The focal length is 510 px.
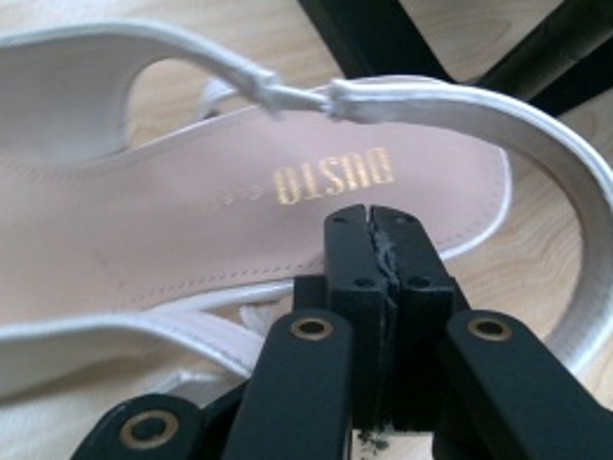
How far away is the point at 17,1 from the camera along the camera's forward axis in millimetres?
173

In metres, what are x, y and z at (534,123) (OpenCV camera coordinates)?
(0.045, -0.021, 0.100)

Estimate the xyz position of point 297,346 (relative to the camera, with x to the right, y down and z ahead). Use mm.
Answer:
(-1, 16, 71)

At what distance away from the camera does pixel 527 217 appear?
222 millimetres

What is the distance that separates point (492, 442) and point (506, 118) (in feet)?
0.214

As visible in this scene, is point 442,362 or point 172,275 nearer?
point 442,362

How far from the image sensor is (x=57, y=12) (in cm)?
17.6

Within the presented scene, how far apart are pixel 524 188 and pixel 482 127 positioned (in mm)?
139

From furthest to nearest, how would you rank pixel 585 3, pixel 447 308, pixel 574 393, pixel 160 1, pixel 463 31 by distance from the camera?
pixel 463 31 → pixel 160 1 → pixel 585 3 → pixel 447 308 → pixel 574 393

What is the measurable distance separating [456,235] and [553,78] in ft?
0.197

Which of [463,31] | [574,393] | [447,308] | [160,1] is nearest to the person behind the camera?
[574,393]

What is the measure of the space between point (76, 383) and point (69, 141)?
0.071 m

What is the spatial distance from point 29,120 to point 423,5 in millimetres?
183

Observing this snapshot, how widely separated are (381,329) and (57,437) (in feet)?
0.333

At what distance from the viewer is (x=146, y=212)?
0.490 ft

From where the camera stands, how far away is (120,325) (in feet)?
0.386

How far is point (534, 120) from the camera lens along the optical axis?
100mm

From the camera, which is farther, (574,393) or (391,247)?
(391,247)

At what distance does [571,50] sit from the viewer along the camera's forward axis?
14.3 centimetres

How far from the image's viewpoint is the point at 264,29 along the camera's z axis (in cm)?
20.6

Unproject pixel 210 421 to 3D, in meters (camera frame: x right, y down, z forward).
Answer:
(-0.012, 0.025, 0.066)

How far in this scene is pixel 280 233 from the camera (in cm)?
14.1

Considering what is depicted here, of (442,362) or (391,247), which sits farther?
(391,247)
